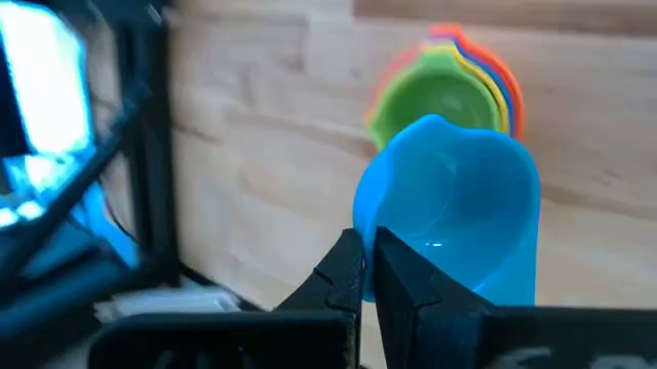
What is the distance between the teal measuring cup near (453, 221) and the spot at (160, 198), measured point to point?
approx. 38.9 cm
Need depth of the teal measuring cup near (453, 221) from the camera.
approx. 13.3 cm
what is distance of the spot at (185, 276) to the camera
approx. 46.2 cm
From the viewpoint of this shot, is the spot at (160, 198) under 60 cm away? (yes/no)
yes
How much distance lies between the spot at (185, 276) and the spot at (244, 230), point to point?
approx. 15.7 cm
